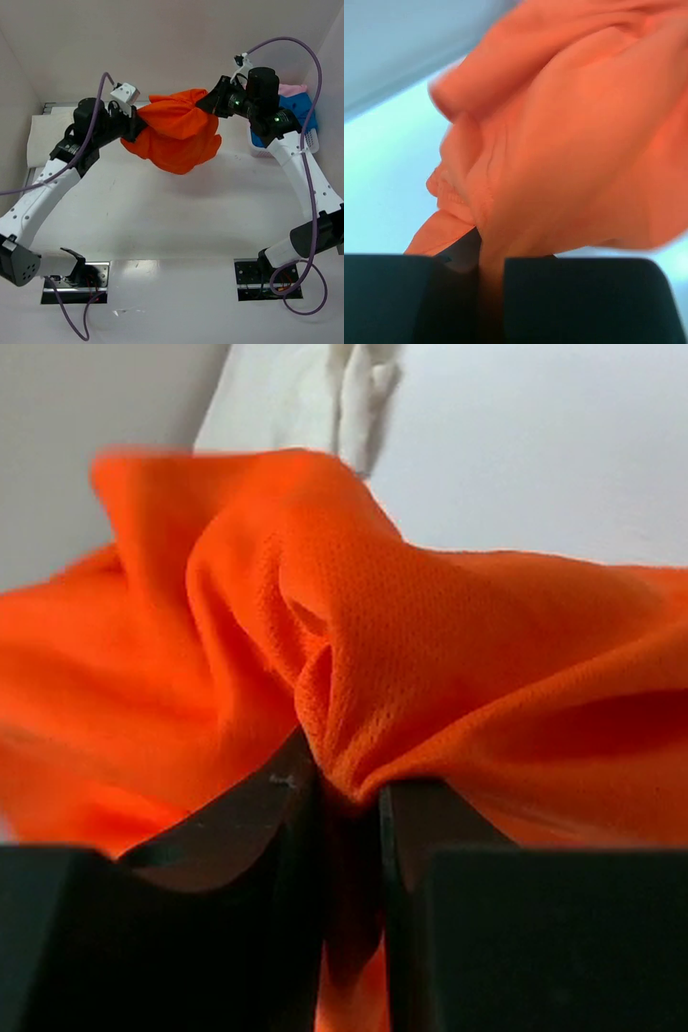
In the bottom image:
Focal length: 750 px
In the left-right direction, how far is the orange t-shirt at (524, 647) from the fingers? (Unit: centimetres) Use a full sentence. Relative to the jaws, the side-to-side position of the orange t-shirt at (524, 647) is 2.9 centimeters to the right.
Tell me the distance from the camera to the orange t-shirt at (524, 647). (Unit: centimetres) Use a full sentence. The distance from the camera to the orange t-shirt at (524, 647) is 12.7 centimeters.
